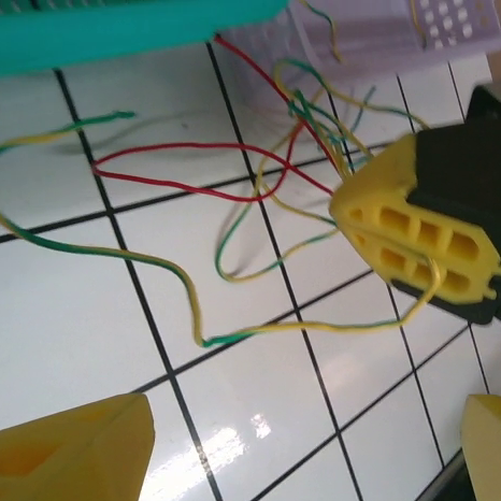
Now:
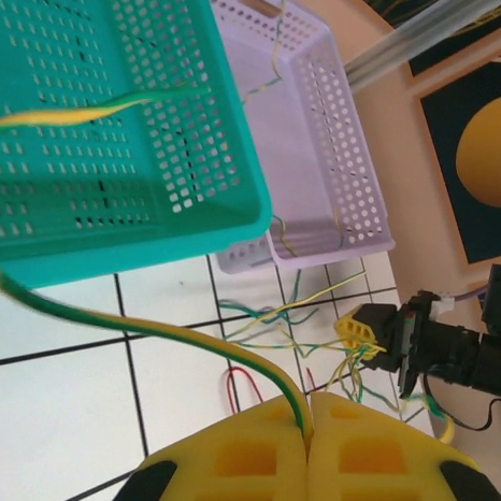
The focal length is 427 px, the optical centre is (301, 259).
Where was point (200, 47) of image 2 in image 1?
out of view
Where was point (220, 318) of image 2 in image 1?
[251, 173]
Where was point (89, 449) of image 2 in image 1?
[81, 364]
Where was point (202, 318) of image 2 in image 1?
[224, 175]
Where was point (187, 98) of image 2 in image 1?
out of view
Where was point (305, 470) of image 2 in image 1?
on the gripper
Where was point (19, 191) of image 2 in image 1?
out of view
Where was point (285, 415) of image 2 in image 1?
on the gripper
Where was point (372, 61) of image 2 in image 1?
out of view
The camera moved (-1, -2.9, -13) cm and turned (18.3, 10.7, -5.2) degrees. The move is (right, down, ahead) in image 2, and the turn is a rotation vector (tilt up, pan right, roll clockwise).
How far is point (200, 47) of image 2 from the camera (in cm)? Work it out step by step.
Match in image 1: out of view, so can't triangulate
Depth ≈ 36.3 cm
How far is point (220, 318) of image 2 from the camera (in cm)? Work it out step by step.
Match in image 1: (251, 173)
Lens distortion: small
Corrected for the turn = (251, 173) rotated by (-18.3, -10.7, 5.2) degrees = (170, 302)
Parallax in x = 170 - 220 = -50 px
Pixels from centre = 170 - 301 = -131 px
Depth = (focal length · move right - pixels from centre · move ahead) / parallax = (427 · (-1) - (-131) · (-13)) / (-50) = (-427 - 1703) / (-50) = -2130 / (-50) = 42.6 cm
